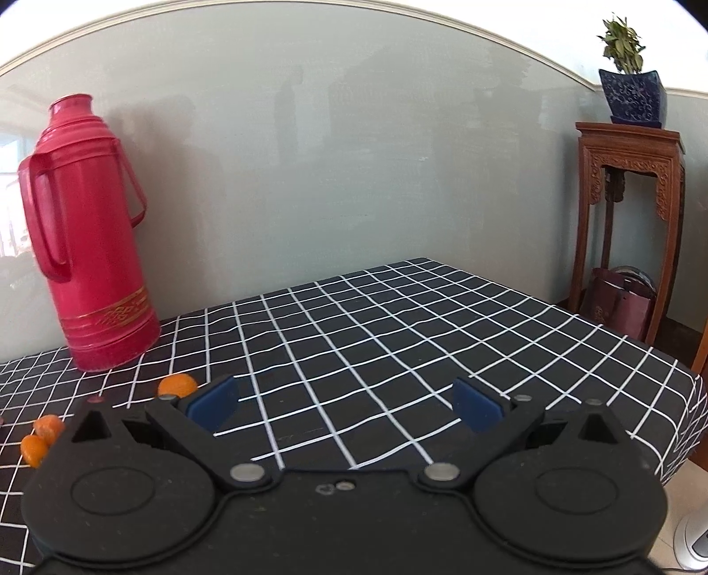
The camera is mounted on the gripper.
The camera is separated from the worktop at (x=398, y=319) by 0.397 metres.
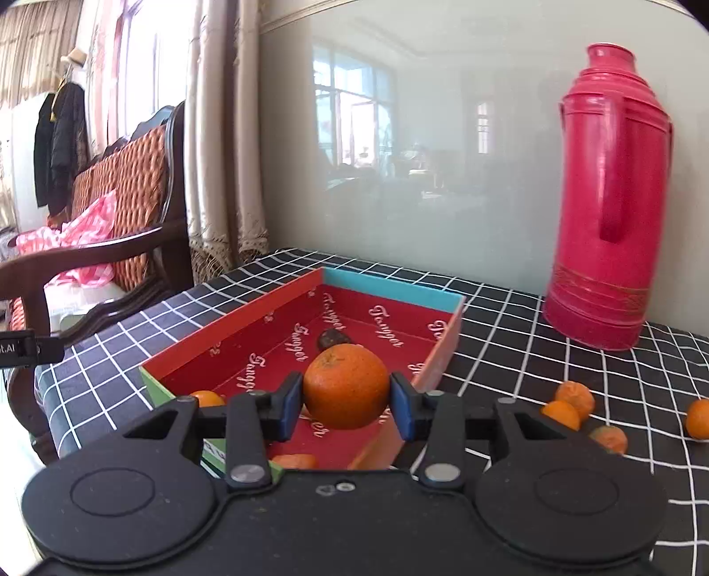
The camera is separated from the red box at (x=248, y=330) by 0.288 metres.
